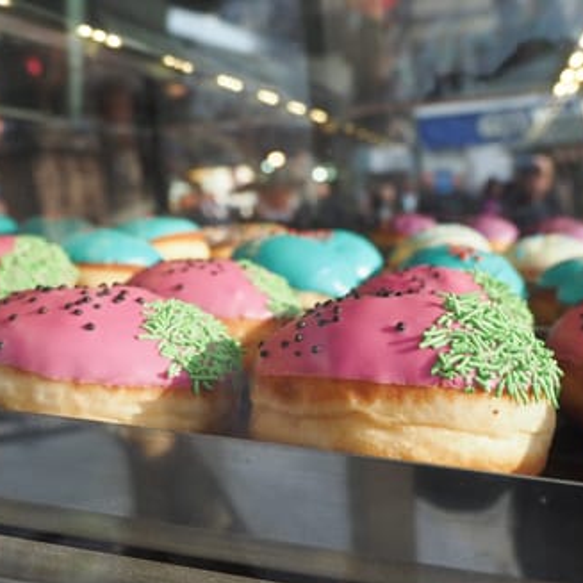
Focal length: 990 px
From the camera's viewpoint, the farther of the donut near x=410, y=382 and the blue frosted donut near x=471, y=264 is the blue frosted donut.
Along the camera's viewing axis, the pink icing near x=73, y=337 is 0.33 m out.
At its longest, the glazed donut top near x=416, y=346 measures roughly 0.09 m.
